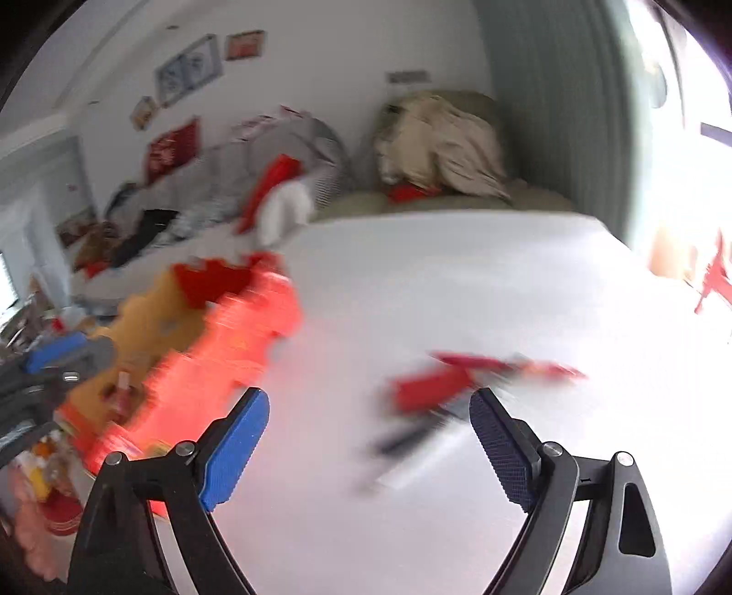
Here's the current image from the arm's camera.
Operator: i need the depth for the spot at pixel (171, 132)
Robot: 148.3cm
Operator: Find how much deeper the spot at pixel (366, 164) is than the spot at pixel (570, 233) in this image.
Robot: 101.2cm
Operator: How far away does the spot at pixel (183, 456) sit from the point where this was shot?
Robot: 6.2cm
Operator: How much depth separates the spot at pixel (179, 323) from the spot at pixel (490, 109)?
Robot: 69.5cm
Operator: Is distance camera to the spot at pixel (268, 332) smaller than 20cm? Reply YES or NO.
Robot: NO
